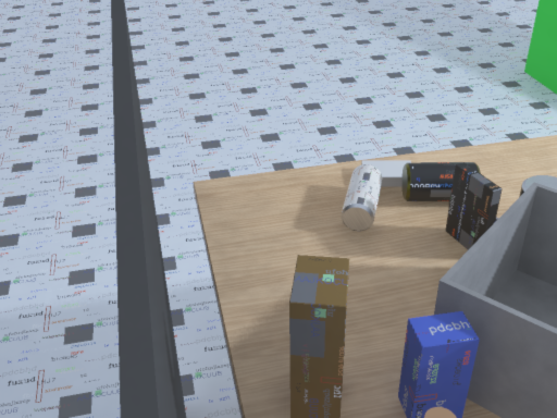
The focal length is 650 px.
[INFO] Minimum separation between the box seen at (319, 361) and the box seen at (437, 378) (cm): 6.6
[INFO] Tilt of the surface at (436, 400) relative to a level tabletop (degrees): 90
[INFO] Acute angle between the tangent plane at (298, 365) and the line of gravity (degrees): 0
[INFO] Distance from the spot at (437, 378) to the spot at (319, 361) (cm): 13.1
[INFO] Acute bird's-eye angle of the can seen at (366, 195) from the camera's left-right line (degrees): 77
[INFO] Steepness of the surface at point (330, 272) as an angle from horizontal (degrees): 0
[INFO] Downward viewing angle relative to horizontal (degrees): 34
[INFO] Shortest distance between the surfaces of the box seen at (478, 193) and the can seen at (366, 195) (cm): 11.3
